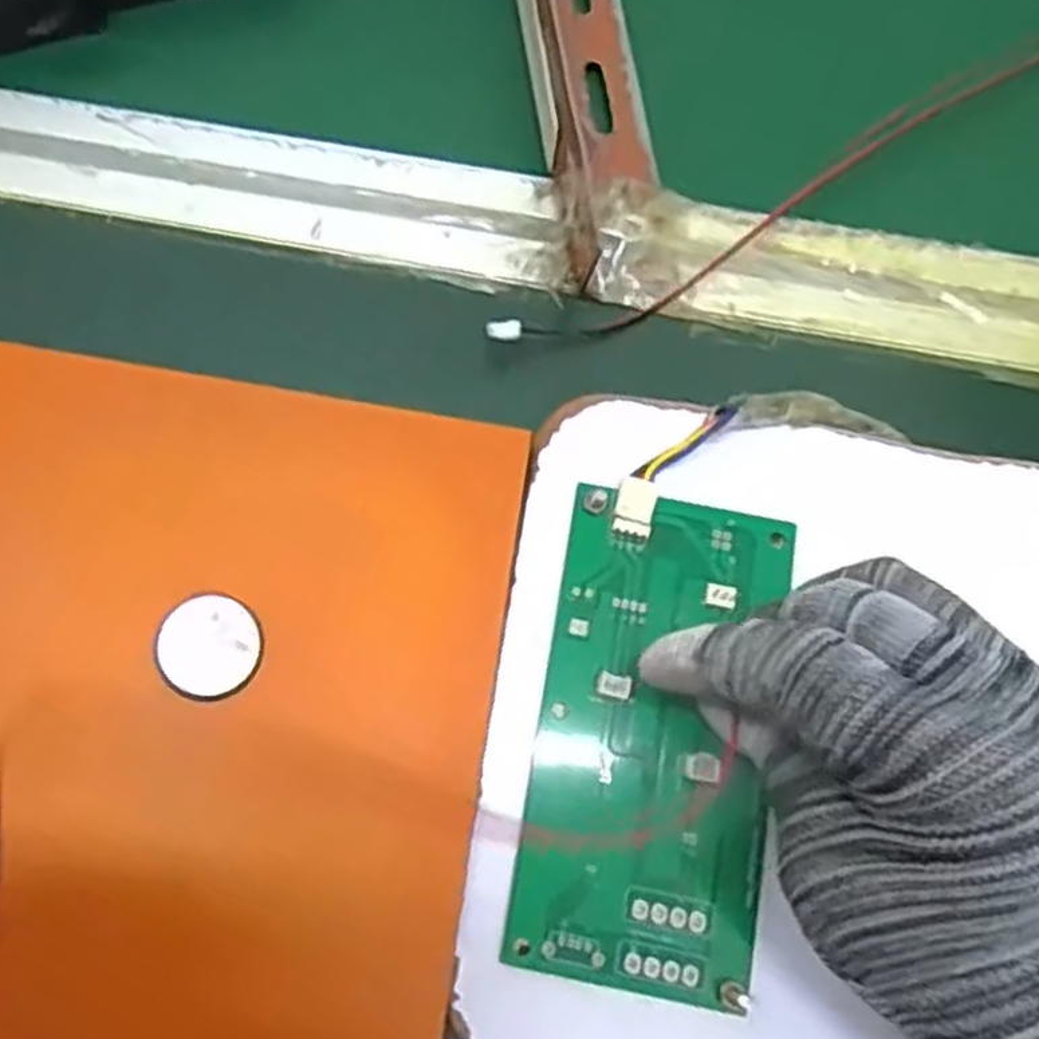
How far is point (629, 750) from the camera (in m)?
0.27
